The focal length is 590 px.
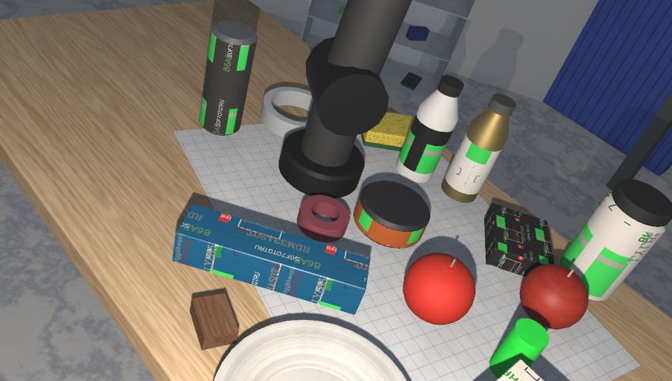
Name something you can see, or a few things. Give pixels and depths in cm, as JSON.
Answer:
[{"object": "jar", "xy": [617, 236], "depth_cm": 62.8}, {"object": "bottle", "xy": [479, 150], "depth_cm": 72.1}, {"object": "can", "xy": [227, 77], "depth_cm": 68.8}, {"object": "box", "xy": [271, 259], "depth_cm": 55.2}]

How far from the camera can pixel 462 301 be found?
1.834 ft

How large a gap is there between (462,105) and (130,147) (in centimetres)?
221.5

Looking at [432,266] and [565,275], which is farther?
[565,275]

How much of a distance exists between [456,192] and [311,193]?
19.8 centimetres

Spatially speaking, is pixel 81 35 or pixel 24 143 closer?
pixel 24 143

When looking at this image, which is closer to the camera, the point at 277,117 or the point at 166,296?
the point at 166,296

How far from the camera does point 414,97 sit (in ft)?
8.682

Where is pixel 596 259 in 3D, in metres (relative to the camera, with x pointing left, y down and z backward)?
(-0.288, 0.076, -0.652)

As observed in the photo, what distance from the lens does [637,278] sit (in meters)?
2.049

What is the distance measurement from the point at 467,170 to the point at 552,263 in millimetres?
151

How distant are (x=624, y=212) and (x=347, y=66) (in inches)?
12.92

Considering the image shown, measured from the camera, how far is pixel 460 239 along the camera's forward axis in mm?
711

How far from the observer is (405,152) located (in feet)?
2.520

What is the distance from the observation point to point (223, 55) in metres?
0.671

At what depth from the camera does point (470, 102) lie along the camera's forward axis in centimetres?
275.2

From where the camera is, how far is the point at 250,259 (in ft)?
1.813

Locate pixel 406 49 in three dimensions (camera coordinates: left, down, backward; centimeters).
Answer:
(-34.0, -67.4, -282.4)
